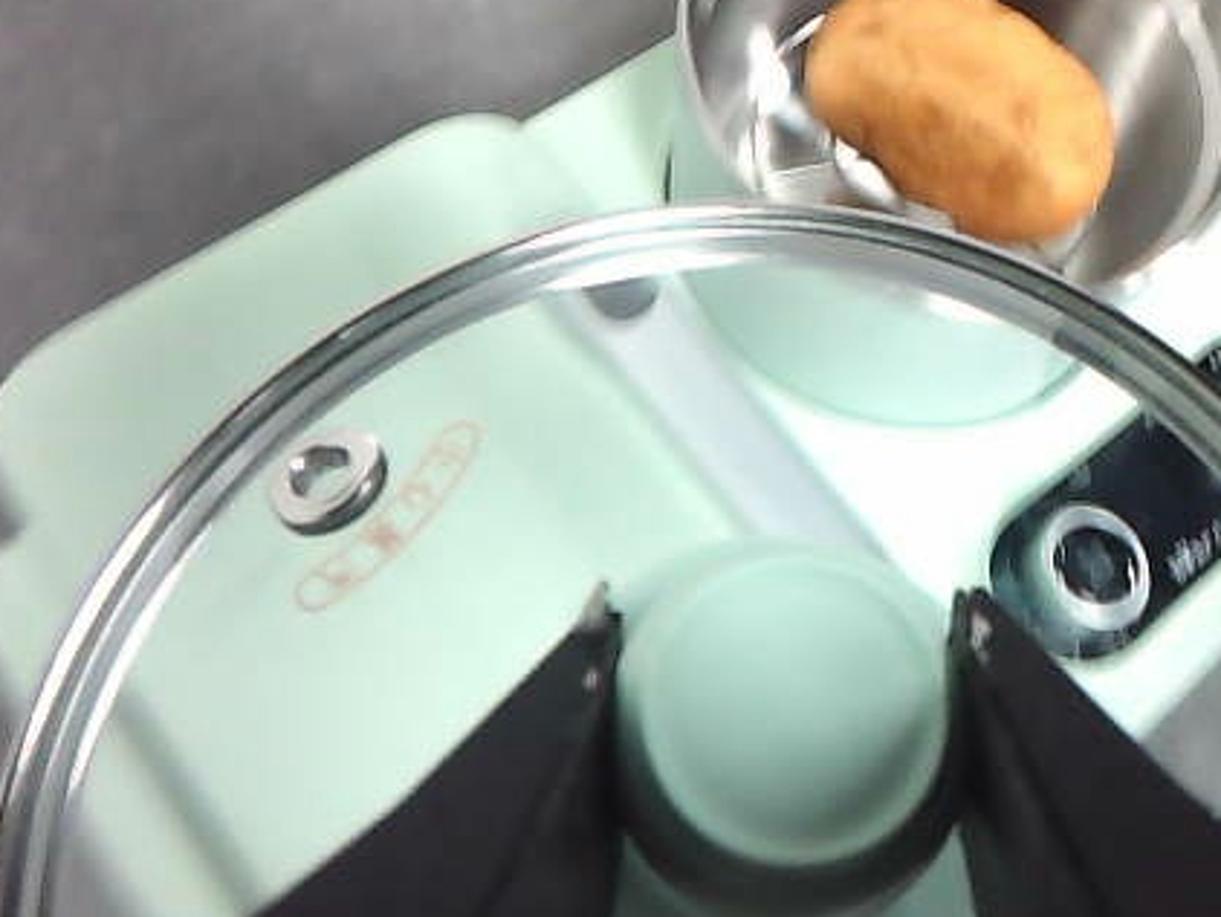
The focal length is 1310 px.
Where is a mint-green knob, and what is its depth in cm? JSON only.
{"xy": [782, 695], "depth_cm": 10.5}
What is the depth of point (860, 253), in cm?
18.1
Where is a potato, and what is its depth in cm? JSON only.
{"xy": [962, 105], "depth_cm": 35.1}
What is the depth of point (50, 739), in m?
0.141
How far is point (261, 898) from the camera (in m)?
0.300
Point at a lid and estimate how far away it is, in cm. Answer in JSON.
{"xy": [707, 617], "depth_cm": 10.8}
